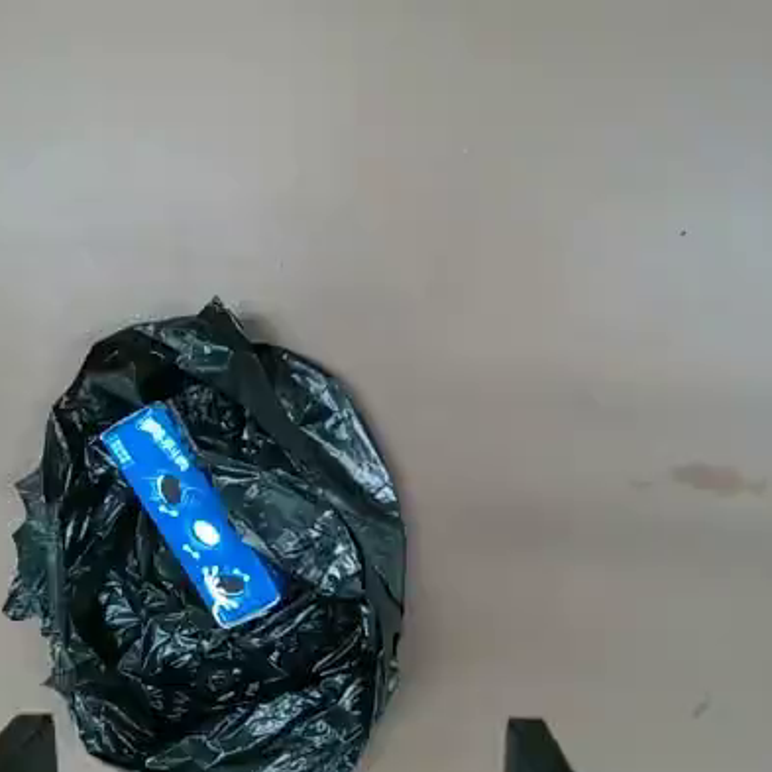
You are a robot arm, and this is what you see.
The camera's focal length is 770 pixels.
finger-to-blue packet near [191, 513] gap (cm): 41.9
